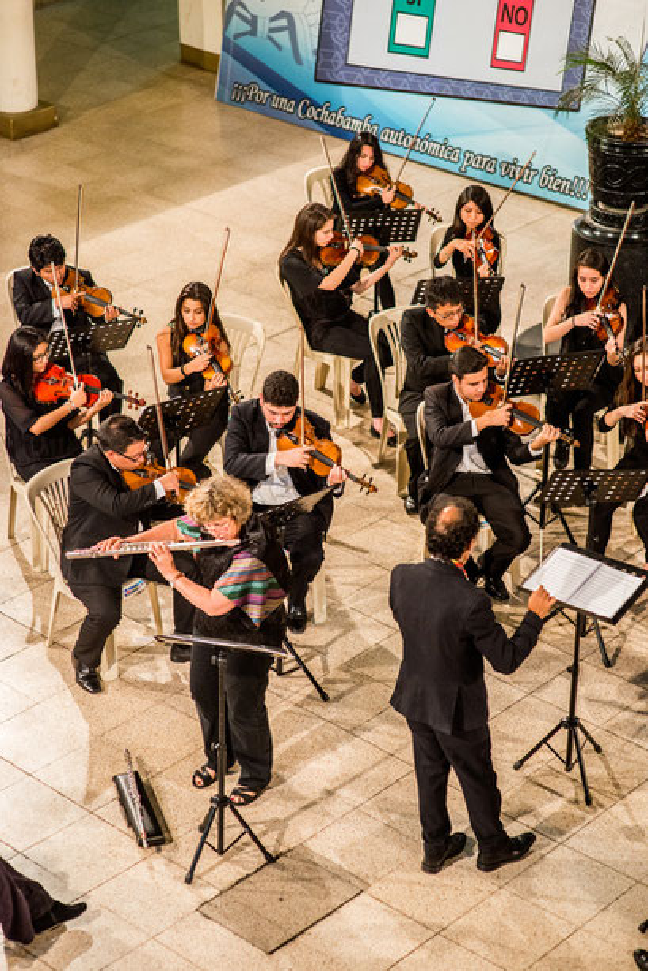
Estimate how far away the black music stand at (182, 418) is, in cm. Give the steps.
Edge pixels: (142, 432), (227, 395)
True span ≈ 38.9 cm
Span in the image = √((227 - 142)² + (432 - 395)²) = 93 px
Focal length ≈ 2700 px
Distance = focal length · true span / span in the image = 2700 · 38.9 / 93 = 1129.4 cm
